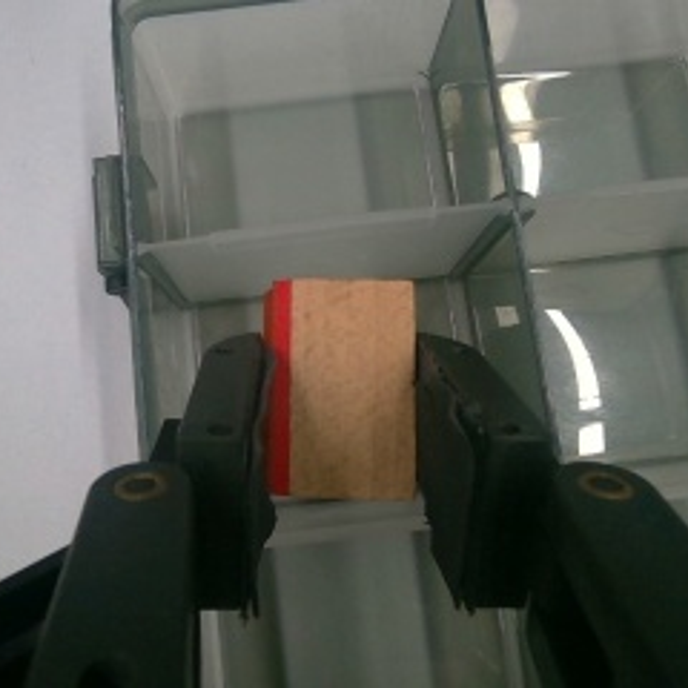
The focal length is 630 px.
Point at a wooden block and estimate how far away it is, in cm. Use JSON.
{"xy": [339, 322], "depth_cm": 8.7}
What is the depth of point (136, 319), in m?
0.102
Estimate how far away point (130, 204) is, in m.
0.104
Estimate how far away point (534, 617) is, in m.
0.070
